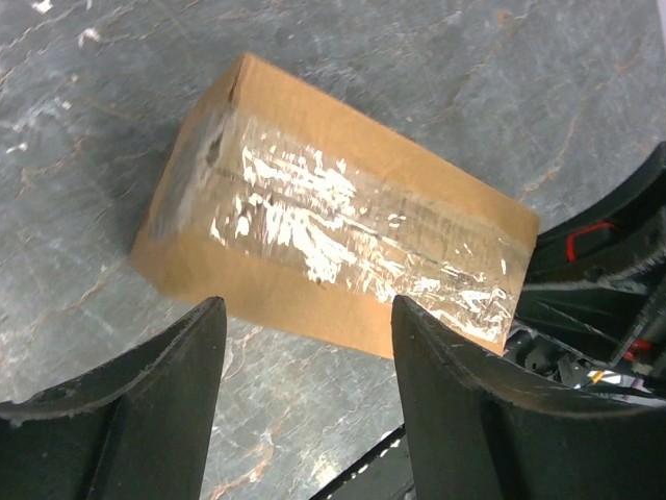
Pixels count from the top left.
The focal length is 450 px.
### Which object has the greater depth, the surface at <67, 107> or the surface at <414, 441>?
The surface at <67, 107>

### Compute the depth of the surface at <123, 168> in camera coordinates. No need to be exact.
25 centimetres

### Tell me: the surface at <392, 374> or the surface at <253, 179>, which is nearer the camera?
The surface at <253, 179>

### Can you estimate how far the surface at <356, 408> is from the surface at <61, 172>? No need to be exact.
25 centimetres

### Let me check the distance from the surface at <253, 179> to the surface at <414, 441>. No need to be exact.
10 centimetres

